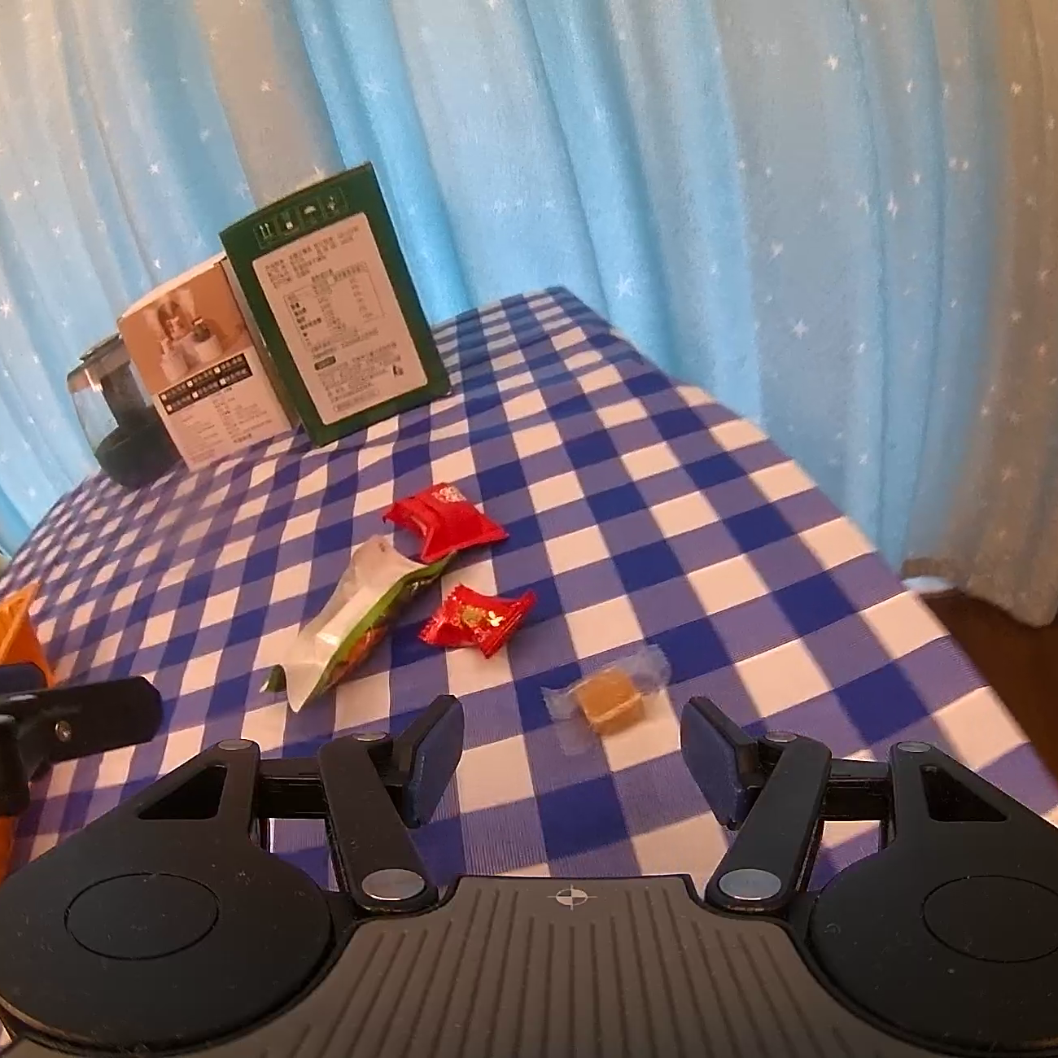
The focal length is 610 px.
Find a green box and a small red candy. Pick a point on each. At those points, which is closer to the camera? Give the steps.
Green box: pixel (337, 314), depth ≈ 41.7 cm
Small red candy: pixel (477, 621), depth ≈ 25.6 cm
Compare the depths: 25.6 < 41.7
Answer: small red candy
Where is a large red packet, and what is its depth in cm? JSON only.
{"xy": [444, 522], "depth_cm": 31.4}
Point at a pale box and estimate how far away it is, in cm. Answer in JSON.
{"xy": [207, 367], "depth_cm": 48.3}
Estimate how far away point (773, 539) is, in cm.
27.2
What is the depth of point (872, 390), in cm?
75.3
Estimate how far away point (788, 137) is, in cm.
55.4
